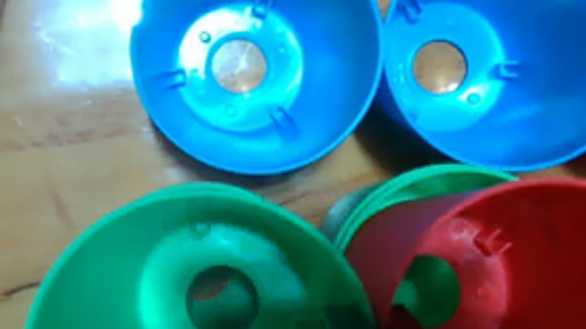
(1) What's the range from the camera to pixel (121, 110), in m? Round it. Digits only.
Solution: 0.37
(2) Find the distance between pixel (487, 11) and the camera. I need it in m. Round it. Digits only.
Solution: 0.38
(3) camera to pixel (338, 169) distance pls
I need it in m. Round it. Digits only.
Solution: 0.38
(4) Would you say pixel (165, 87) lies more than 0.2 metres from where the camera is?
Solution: yes
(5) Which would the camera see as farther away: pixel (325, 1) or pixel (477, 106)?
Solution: pixel (477, 106)
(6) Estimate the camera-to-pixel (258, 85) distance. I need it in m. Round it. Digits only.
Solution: 0.37
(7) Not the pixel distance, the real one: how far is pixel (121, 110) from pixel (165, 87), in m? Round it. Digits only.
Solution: 0.03
